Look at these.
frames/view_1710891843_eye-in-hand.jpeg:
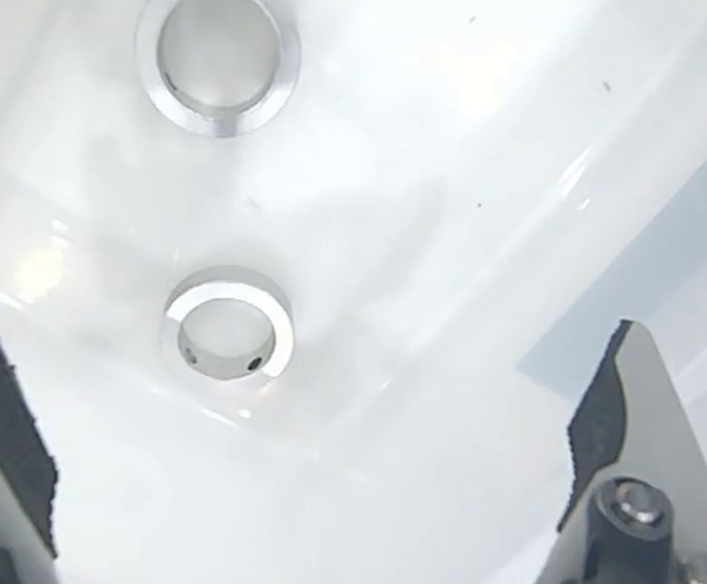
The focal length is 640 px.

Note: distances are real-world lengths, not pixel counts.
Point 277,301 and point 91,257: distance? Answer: About 68 millimeters.
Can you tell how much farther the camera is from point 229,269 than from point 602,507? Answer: About 143 millimeters.
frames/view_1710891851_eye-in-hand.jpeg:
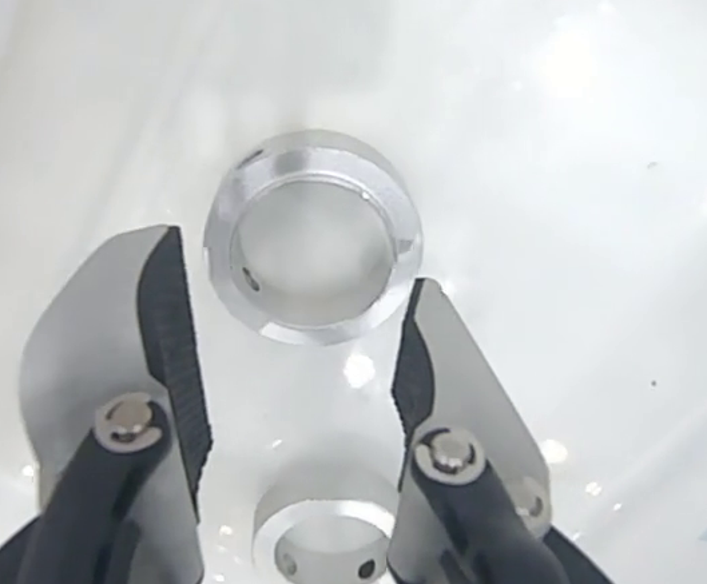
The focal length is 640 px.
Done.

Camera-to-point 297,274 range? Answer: About 158 millimeters.
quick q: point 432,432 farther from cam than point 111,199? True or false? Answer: False.
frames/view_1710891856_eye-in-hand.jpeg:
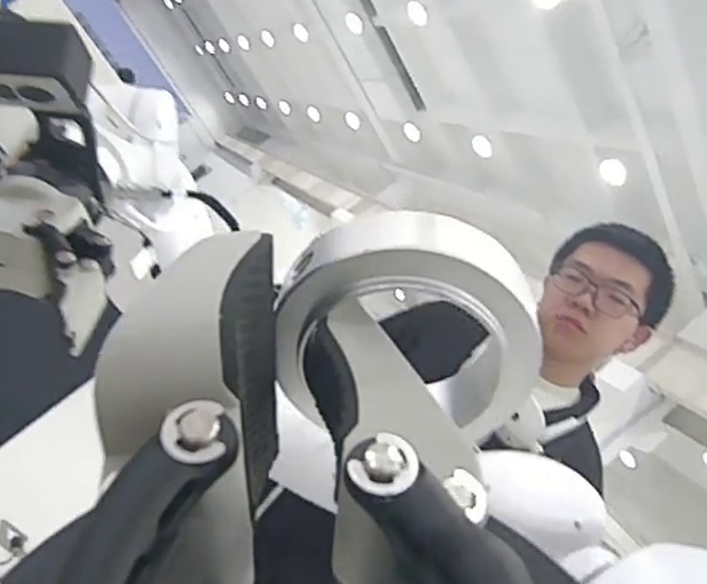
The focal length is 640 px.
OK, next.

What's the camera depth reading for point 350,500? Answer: About 89 millimeters.
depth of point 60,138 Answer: About 358 millimeters.
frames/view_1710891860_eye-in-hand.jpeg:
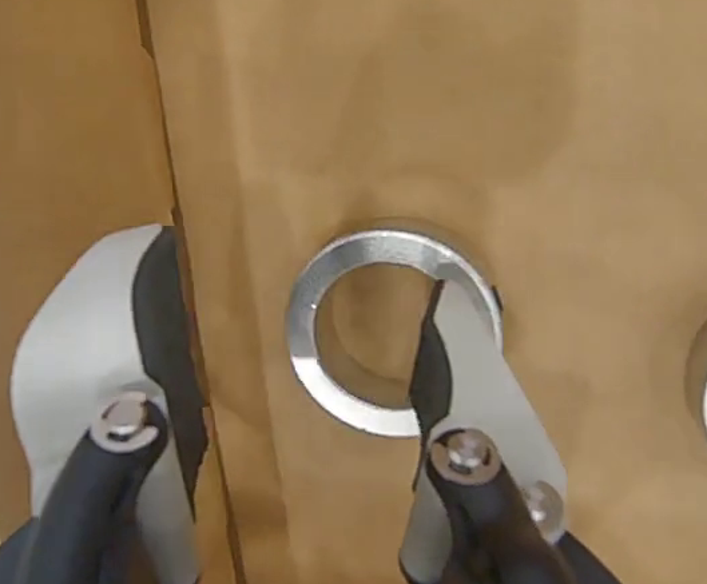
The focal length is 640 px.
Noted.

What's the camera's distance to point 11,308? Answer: About 123 millimeters.
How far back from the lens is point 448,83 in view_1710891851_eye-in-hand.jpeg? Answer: About 141 millimeters.
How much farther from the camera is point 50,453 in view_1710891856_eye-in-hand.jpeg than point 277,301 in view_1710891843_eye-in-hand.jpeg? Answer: 2452 millimeters.
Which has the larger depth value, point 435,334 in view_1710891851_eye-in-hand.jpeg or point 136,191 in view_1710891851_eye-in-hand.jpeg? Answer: Point 136,191 in view_1710891851_eye-in-hand.jpeg.
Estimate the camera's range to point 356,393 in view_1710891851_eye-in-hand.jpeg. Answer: About 176 millimeters.
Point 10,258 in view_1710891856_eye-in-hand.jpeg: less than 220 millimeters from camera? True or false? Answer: False.
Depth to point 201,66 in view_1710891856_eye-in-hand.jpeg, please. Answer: About 7809 millimeters.
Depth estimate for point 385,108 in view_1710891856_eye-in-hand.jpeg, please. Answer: About 7980 millimeters.
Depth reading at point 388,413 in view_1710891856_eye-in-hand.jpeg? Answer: About 106 millimeters.
